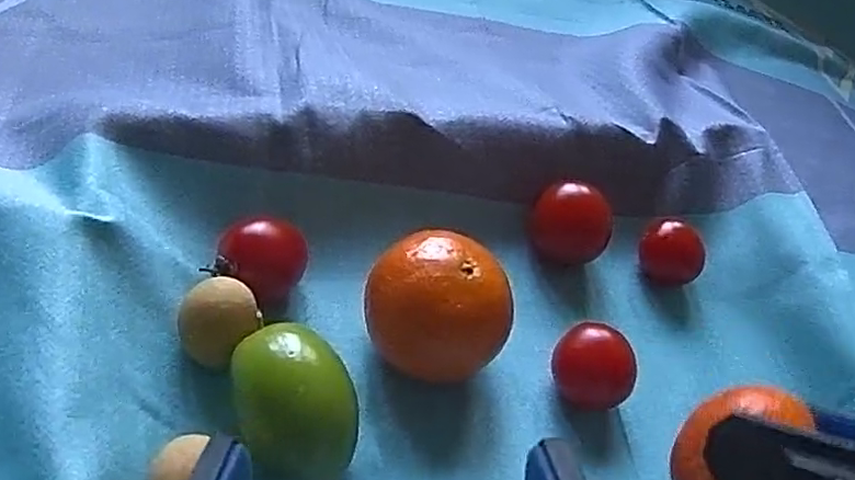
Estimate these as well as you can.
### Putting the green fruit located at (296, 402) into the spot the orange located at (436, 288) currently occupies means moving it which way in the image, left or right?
right

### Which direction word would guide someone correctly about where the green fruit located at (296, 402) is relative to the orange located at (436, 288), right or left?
left

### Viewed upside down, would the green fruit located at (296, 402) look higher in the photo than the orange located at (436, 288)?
yes

